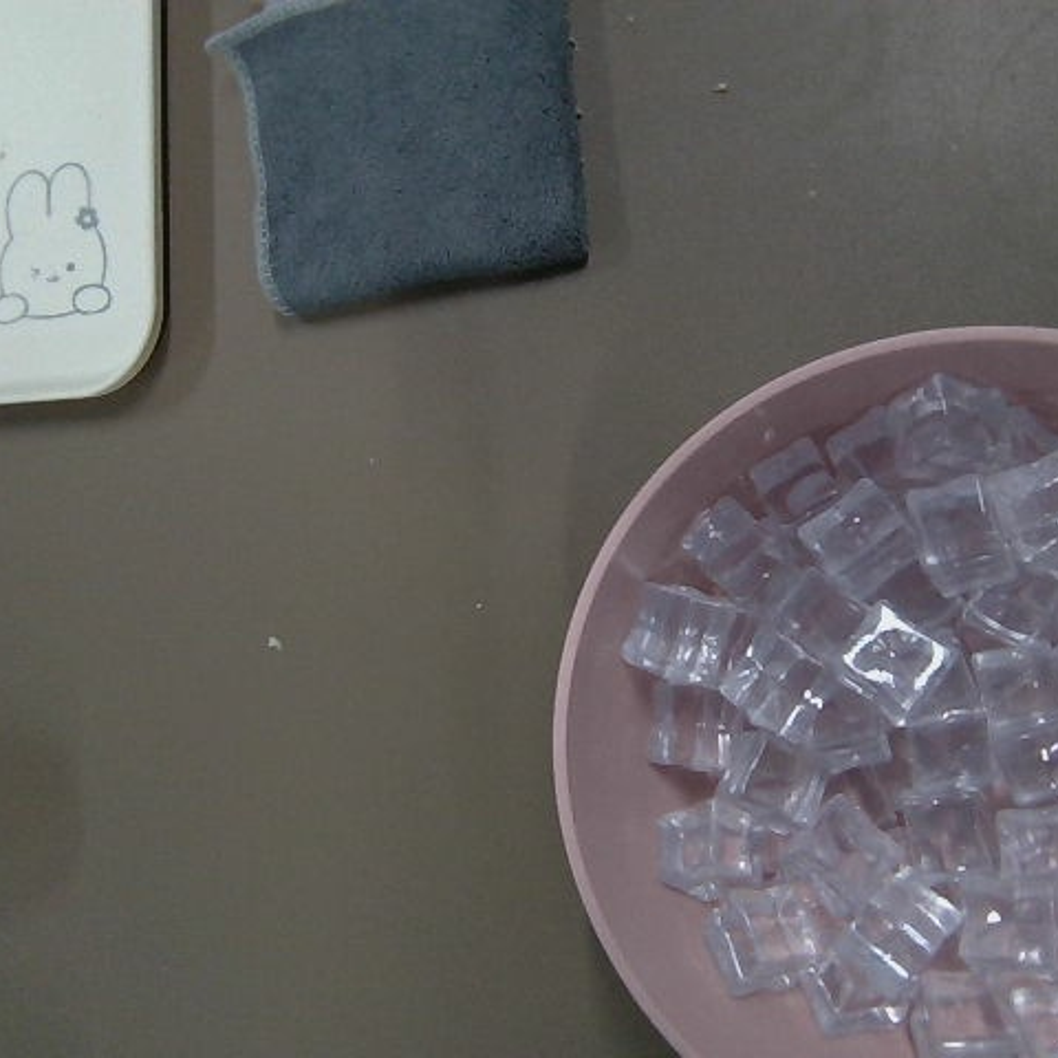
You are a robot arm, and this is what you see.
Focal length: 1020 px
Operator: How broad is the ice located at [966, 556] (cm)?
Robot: About 1.9 centimetres, judging by the image.
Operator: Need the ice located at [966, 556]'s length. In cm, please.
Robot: I make the ice located at [966, 556] about 2.9 centimetres.
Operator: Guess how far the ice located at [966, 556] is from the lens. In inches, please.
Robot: It's 10.3 inches away.
